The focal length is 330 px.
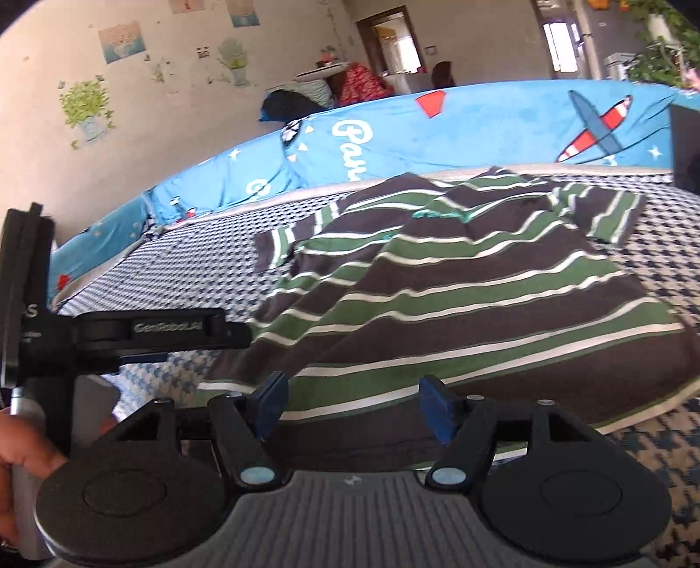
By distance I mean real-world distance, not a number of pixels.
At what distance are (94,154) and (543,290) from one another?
2.139 meters

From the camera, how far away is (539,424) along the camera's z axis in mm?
71

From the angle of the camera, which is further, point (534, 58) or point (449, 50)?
point (449, 50)

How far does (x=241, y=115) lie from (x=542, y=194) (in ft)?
7.869

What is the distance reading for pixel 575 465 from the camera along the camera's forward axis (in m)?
0.051

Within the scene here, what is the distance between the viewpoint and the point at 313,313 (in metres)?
0.300

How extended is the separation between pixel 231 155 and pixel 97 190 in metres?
1.309

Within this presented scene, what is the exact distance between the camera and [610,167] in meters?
0.379

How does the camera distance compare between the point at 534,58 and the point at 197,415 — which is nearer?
the point at 197,415

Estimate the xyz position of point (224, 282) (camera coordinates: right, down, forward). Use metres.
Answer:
(-0.191, -0.031, 0.461)

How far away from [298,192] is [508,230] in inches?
20.14

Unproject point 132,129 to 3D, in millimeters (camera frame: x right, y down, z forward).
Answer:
(-1347, -1066, 1449)

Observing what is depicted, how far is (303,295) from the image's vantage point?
33.9 cm

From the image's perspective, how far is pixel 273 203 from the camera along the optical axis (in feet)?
2.374

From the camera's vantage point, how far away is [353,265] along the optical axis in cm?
34.8

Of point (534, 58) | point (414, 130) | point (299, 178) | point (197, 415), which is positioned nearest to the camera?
point (197, 415)

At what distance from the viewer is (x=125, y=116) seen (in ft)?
4.542

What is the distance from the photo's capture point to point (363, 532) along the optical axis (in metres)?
0.043

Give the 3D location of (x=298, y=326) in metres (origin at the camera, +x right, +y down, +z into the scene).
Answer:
(-0.048, 0.020, 0.287)

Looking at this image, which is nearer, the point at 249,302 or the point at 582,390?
the point at 582,390

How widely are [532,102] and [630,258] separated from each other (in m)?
0.368

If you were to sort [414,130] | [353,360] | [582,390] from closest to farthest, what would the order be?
[582,390] < [353,360] < [414,130]

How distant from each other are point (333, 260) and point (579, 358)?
0.951ft
